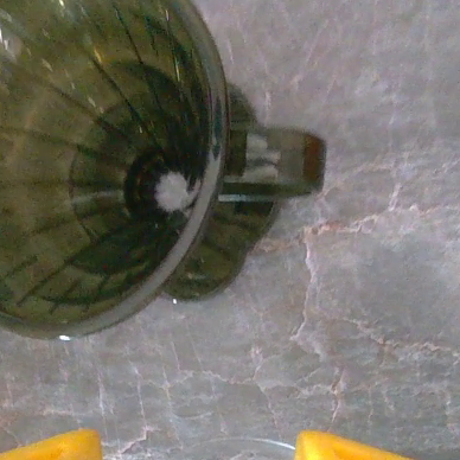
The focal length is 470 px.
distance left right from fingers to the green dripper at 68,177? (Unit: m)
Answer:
left: 0.048
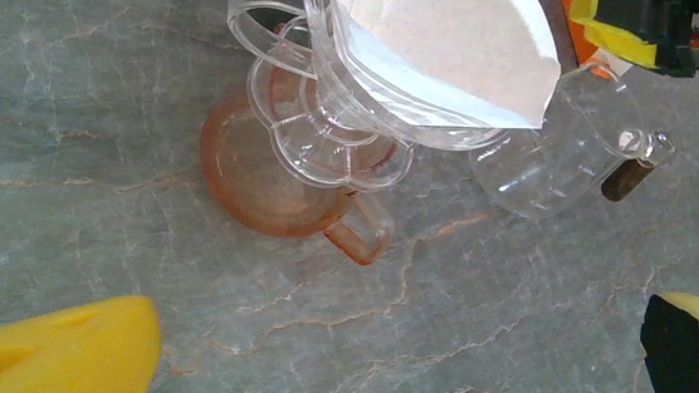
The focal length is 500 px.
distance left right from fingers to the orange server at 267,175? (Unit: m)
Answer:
left: 0.083
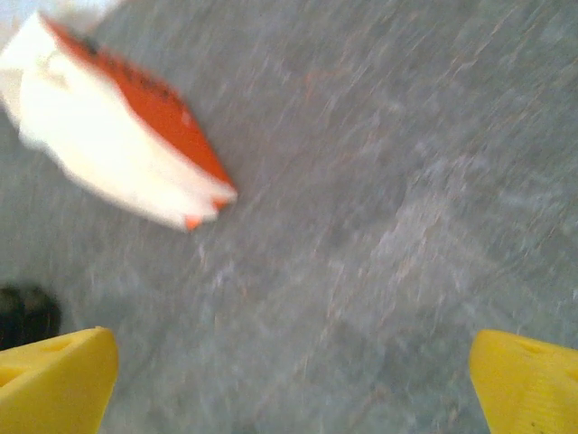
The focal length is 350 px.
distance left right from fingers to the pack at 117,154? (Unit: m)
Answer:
left: 0.116
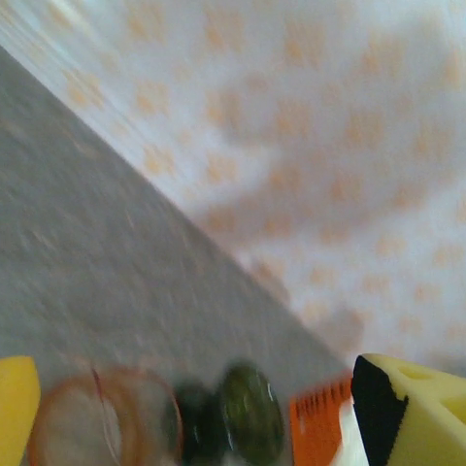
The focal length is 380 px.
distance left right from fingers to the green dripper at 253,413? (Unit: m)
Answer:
right: 0.063
